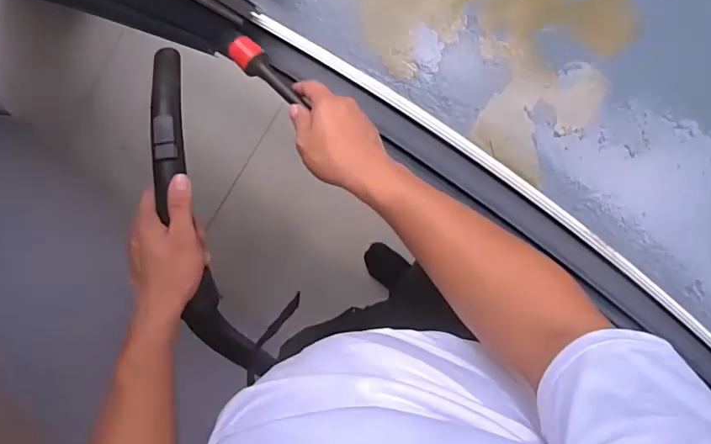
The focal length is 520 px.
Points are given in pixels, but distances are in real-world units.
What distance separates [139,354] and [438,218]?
276 mm

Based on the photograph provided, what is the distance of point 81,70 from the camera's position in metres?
1.674

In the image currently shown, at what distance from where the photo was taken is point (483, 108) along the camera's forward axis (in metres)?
1.484

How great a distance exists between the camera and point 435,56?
1.490m

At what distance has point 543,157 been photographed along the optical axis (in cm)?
146.4

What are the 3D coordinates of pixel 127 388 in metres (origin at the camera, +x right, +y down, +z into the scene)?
(-0.185, 0.145, 0.389)

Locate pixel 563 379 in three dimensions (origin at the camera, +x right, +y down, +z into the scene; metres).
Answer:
(0.140, 0.103, 0.312)

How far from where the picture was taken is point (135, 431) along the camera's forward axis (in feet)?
1.251

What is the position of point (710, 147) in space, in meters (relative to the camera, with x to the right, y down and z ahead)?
(1.193, -0.211, 1.397)

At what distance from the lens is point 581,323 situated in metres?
0.374

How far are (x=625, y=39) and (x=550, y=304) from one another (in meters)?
1.406

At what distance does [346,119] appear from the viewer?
0.477m

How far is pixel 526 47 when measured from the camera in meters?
1.453

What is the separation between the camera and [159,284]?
42.0 cm
